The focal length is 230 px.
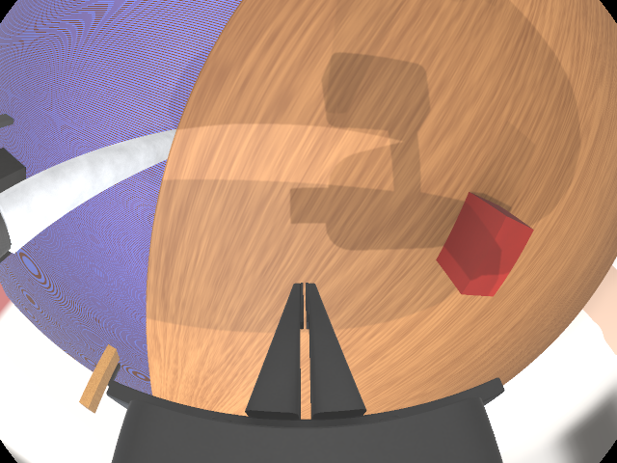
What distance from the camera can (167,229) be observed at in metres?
0.14

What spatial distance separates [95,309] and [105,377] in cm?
82.5

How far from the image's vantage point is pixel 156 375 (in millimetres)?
267

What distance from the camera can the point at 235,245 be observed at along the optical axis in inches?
5.97

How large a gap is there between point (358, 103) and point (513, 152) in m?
0.13

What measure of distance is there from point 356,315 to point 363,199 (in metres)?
0.11

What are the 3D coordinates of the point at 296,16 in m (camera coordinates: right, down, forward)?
(-0.006, -0.114, 0.086)

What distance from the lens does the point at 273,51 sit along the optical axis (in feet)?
0.31

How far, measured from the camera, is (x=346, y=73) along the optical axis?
0.10 metres

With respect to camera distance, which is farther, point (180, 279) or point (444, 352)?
point (444, 352)

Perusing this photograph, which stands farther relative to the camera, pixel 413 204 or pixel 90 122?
pixel 90 122

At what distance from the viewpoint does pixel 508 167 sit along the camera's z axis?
0.13 m

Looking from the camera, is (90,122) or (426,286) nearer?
(426,286)

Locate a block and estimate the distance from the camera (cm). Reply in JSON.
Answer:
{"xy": [482, 247], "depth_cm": 11.7}

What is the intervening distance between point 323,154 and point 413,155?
0.06 m

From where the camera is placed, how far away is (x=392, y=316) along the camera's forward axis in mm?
193

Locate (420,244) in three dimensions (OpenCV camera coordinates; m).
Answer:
(0.082, 0.010, 0.156)

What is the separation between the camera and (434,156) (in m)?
0.12
